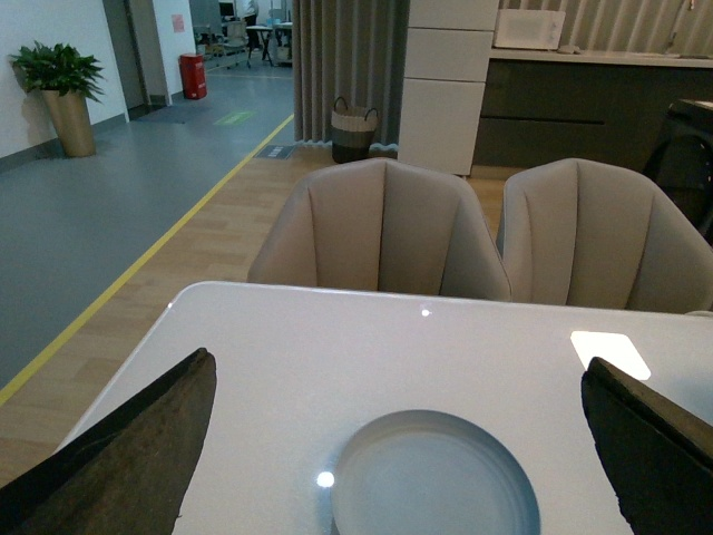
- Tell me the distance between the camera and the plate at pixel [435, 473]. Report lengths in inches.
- Approx. 18.2 inches
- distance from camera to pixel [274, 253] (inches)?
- Approx. 32.1 inches
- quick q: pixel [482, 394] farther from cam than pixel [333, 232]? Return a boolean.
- False
